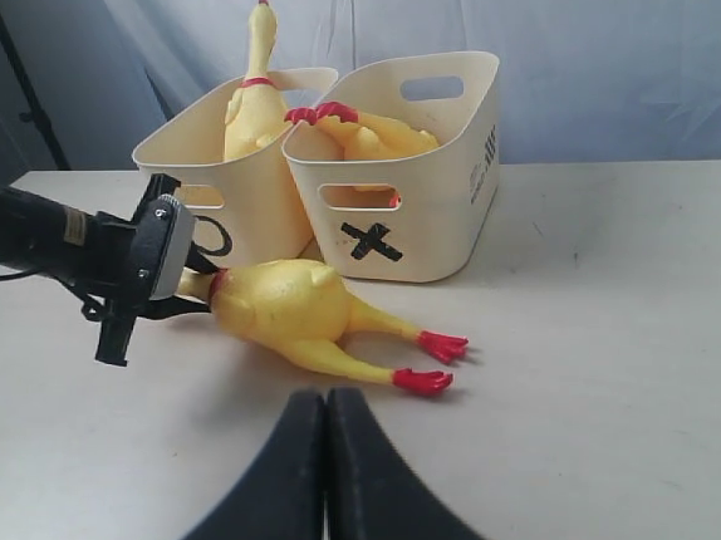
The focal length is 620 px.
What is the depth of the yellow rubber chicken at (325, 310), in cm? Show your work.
True size: about 8.2 cm
Edge pixels: (300, 366), (340, 278)
Size in the image = sqrt((340 - 300)^2 + (366 - 278)^2) = 97 px
Distance from the camera = focal length * true size / size in the image = 620 * 8.2 / 97 = 52.4 cm
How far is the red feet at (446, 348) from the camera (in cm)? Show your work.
True size: about 3.8 cm
Edge pixels: (419, 344), (464, 352)
Size in the image = sqrt((464 - 419)^2 + (352 - 344)^2) = 46 px
Distance from the camera = focal length * true size / size in the image = 620 * 3.8 / 46 = 51.2 cm
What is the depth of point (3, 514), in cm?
50.0
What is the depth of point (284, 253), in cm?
66.6
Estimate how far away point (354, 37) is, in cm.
89.0
